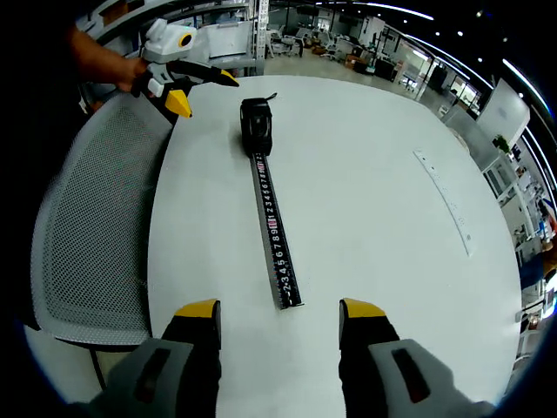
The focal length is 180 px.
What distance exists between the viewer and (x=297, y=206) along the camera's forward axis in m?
0.25

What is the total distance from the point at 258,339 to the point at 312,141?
0.33m

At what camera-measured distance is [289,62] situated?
2832 millimetres

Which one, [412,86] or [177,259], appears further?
[412,86]

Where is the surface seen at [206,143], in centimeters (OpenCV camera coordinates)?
(-13.9, -13.7, 30.8)

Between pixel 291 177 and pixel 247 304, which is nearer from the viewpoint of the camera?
pixel 247 304

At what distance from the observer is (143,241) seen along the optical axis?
0.736 ft

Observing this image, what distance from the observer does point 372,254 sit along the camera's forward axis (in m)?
0.23

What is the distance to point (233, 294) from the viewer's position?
191 millimetres

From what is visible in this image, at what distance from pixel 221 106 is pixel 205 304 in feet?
1.45

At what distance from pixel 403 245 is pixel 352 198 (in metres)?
0.11

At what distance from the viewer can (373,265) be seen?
220mm

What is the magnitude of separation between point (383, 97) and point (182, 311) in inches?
33.39

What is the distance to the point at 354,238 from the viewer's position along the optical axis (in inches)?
9.34

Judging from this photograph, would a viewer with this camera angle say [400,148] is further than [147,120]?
Yes

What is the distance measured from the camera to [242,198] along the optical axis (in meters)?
0.25

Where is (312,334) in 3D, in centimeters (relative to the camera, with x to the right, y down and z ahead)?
(3.5, 13.4, 17.5)

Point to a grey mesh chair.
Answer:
(88, 226)
